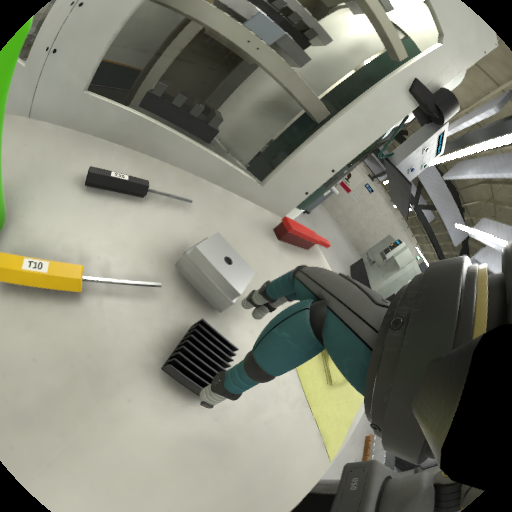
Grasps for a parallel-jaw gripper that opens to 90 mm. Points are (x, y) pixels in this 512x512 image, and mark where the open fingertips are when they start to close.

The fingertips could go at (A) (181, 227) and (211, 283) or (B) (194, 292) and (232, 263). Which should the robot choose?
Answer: B

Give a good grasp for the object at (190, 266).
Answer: [[183, 251], [231, 310]]

